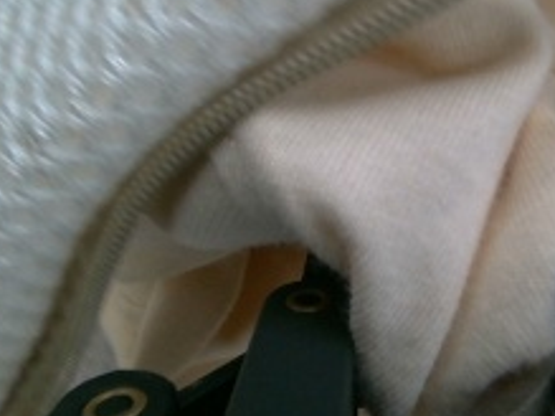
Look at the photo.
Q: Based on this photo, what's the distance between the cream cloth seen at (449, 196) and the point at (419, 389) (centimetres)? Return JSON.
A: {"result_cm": 2.6}
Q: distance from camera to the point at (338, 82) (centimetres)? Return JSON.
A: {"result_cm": 7.1}
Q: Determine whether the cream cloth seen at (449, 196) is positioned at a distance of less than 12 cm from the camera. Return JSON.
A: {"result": true}
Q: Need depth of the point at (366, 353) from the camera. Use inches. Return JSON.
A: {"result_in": 2.7}
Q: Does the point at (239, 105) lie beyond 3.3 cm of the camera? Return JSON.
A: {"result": true}
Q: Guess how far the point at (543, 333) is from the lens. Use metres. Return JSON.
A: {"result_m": 0.066}
